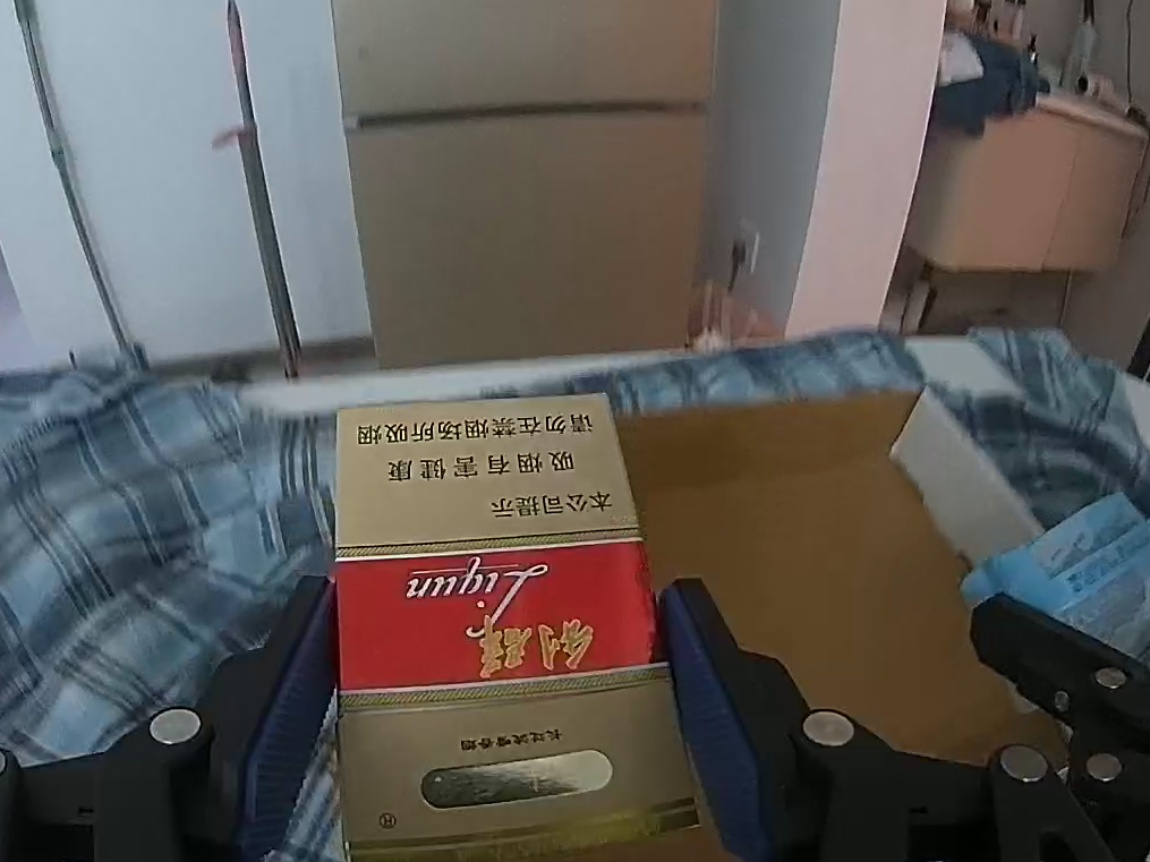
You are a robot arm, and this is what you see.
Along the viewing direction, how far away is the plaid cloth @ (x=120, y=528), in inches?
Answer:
It's about 9.7in away.
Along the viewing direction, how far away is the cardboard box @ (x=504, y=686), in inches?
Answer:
It's about 4.1in away.
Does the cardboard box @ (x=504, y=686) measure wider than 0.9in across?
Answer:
yes
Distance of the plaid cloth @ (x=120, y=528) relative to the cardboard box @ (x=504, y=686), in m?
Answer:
It's about 0.209m.
